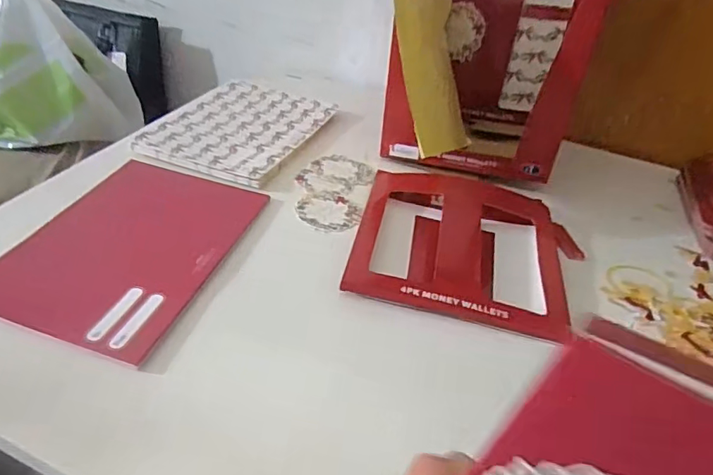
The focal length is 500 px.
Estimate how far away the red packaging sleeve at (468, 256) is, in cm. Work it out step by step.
Edge pixels: (365, 206), (583, 258)
Actual span ≈ 22.8 cm
Span in pixels = √((583 - 365)² + (258 - 206)²) = 224 px
Depth = focal length × actual span / span in pixels = 500 × 22.8 / 224 = 50.9 cm
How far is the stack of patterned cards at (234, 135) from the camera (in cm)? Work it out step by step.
Edge pixels: (131, 148), (336, 107)
Actual span ≈ 27.9 cm
Span in pixels = √((336 - 131)² + (148 - 107)²) = 209 px
Depth = focal length × actual span / span in pixels = 500 × 27.9 / 209 = 66.7 cm
